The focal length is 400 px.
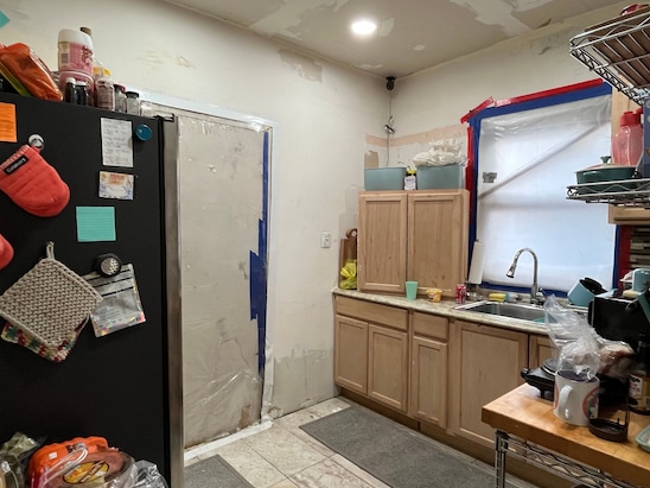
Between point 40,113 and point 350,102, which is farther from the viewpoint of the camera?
point 350,102

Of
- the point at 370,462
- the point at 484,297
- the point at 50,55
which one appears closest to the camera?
the point at 50,55

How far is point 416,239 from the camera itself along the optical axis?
298 cm

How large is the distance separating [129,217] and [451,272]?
2216 millimetres

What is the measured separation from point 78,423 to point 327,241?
7.52 ft

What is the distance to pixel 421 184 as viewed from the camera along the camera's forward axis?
301 centimetres

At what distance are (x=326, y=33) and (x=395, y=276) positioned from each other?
1.76m

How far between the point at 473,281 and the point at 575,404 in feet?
6.36

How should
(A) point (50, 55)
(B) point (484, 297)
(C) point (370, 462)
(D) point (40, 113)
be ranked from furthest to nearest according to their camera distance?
1. (B) point (484, 297)
2. (C) point (370, 462)
3. (A) point (50, 55)
4. (D) point (40, 113)

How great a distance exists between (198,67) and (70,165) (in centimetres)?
162

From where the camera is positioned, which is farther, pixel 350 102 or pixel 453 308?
pixel 350 102

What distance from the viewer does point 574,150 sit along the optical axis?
2574 millimetres

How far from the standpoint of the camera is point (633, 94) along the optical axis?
1.20 meters

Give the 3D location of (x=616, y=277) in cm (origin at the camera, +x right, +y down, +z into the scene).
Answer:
(170, 19, 237)

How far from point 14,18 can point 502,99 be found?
2.90 metres

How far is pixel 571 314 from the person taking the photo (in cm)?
136

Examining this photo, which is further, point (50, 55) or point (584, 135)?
point (584, 135)

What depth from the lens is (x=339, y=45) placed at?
2898 millimetres

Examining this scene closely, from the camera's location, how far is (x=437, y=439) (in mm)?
2706

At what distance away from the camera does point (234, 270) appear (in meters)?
2.68

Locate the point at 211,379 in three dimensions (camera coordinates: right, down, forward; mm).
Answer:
(-731, 874, 2599)

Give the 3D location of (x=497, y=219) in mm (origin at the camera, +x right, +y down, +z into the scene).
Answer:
(1264, -182, 2968)

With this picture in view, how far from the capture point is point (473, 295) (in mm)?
2943
